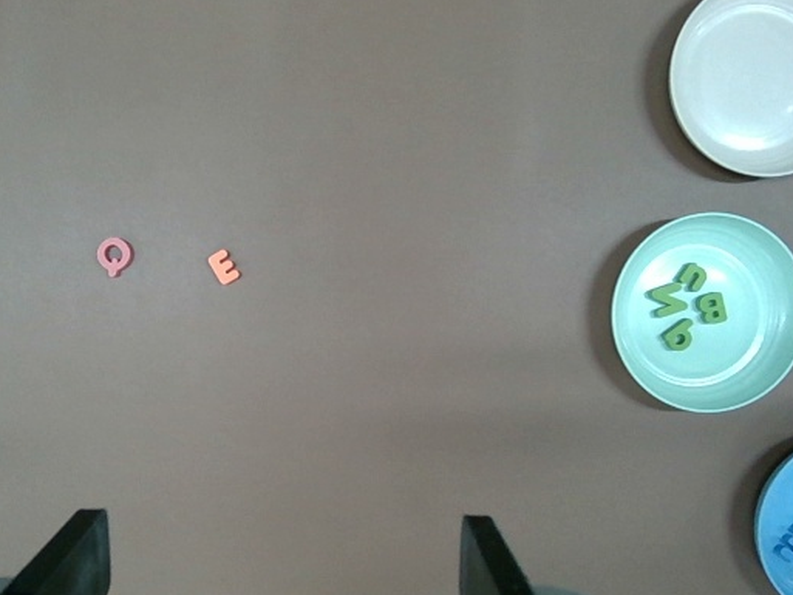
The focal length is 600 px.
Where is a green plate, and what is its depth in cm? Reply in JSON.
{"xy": [711, 299], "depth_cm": 60.2}
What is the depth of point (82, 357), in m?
0.61
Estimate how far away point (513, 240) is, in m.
0.61
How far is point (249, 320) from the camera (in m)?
0.61
